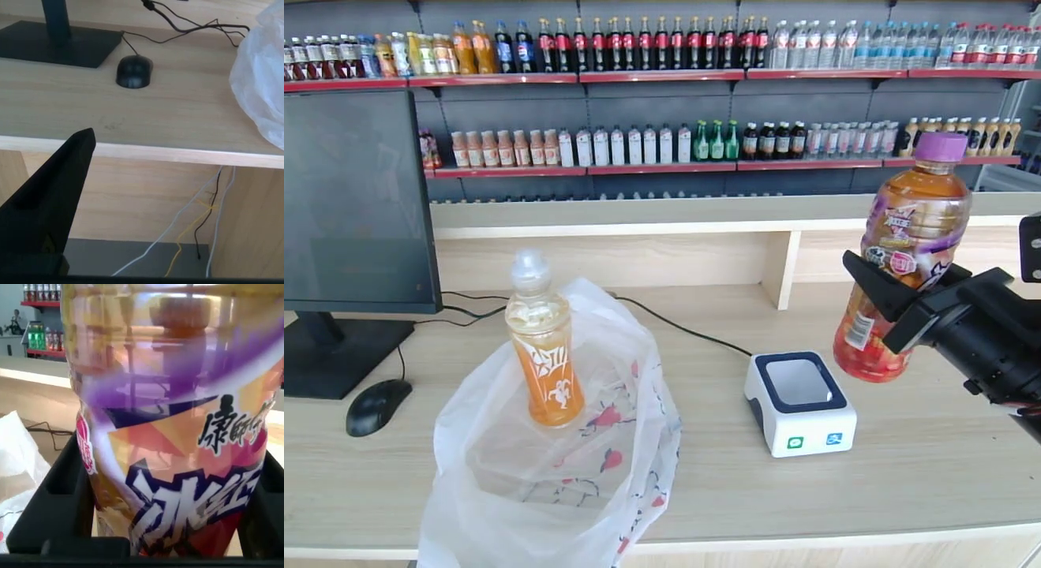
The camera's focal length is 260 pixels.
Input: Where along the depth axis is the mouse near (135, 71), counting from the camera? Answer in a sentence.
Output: The distance from the camera to the mouse near (135, 71) is 38 cm.
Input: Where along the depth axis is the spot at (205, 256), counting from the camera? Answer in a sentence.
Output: The distance from the camera to the spot at (205, 256) is 106 cm.
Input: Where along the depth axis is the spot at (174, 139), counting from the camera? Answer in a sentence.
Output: The distance from the camera to the spot at (174, 139) is 29 cm.
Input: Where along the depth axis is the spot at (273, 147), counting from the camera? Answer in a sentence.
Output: The distance from the camera to the spot at (273, 147) is 27 cm.
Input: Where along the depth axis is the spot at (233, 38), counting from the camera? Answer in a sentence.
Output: The distance from the camera to the spot at (233, 38) is 58 cm.
